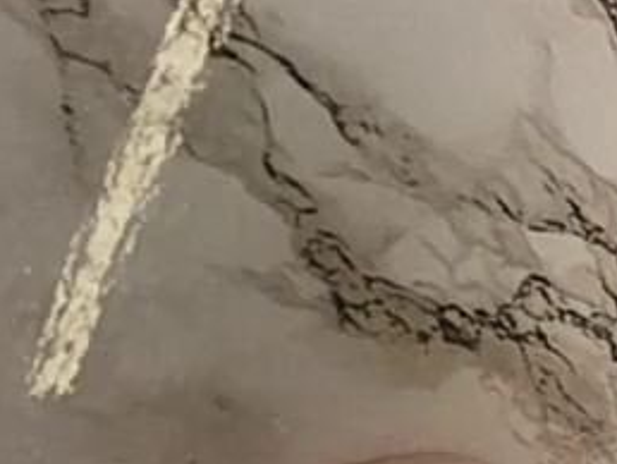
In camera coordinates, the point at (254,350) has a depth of 111 millimetres.
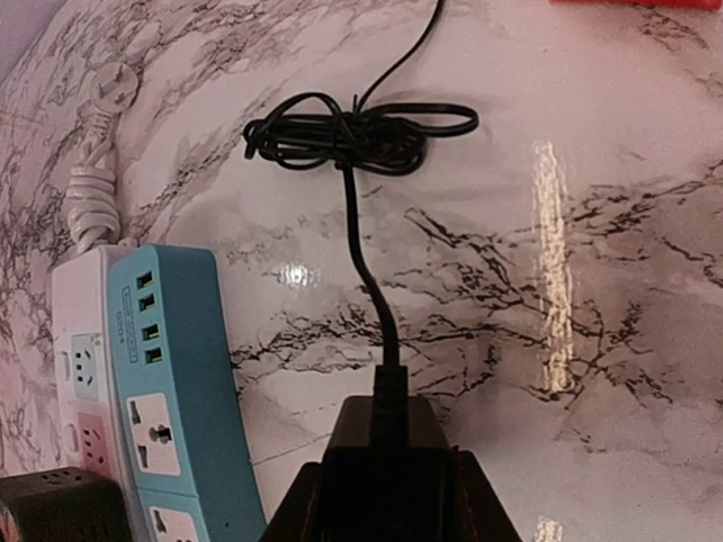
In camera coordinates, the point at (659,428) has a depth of 101 millimetres.
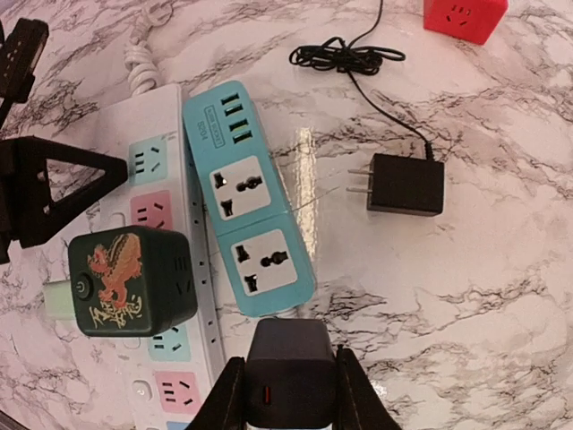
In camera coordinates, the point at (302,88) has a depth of 229 millimetres.
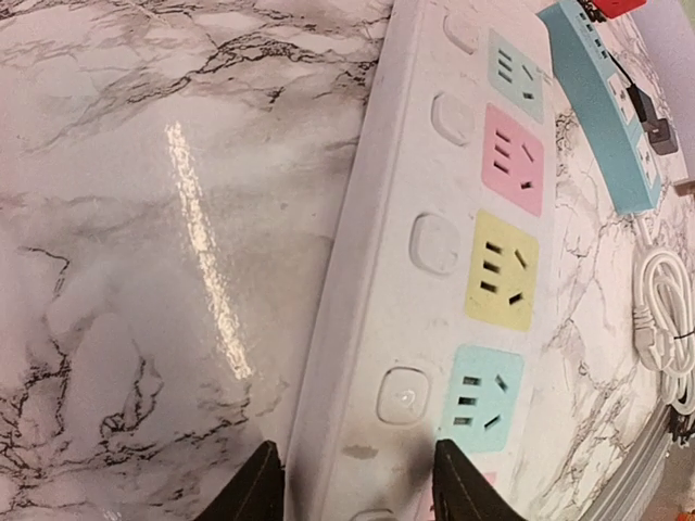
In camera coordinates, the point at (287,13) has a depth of 115 millimetres.
